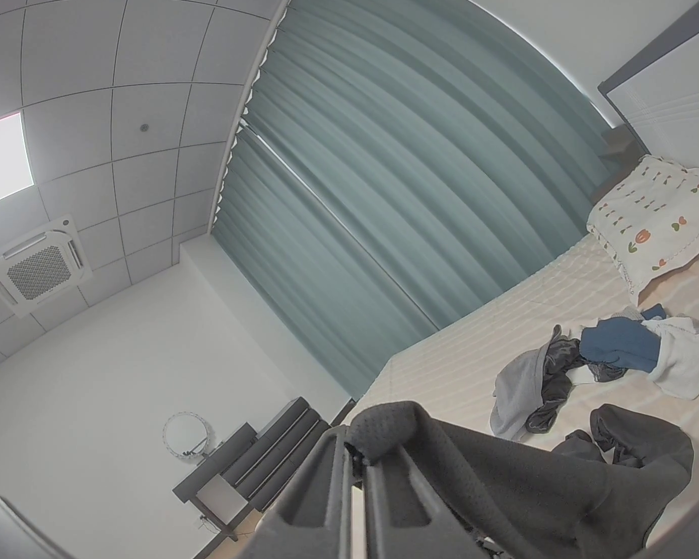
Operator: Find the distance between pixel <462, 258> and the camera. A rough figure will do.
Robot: 163 centimeters
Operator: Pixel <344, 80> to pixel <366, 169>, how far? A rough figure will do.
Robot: 65 centimeters
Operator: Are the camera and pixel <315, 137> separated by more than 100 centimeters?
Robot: yes
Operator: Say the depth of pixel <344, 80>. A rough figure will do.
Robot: 153 centimeters
